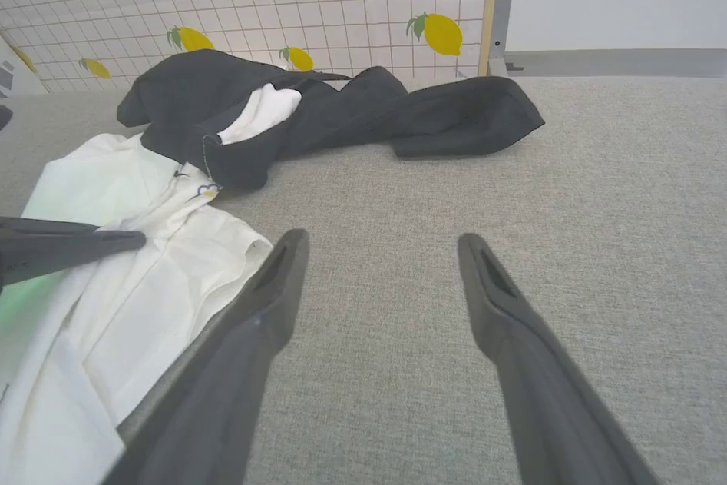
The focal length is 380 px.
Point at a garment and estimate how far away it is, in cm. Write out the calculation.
Pixel: (462, 118)
Endpoints: (117, 109), (506, 146)
Size in pixels = √((506 - 117)² + (146 - 109)²) = 391 px
True size ≈ 30.3 cm
Depth = focal length × true size / size in pixels = 380 × 30.3 / 391 = 29.4 cm
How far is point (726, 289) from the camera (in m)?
0.190
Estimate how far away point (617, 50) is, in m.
0.879
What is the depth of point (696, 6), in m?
0.783
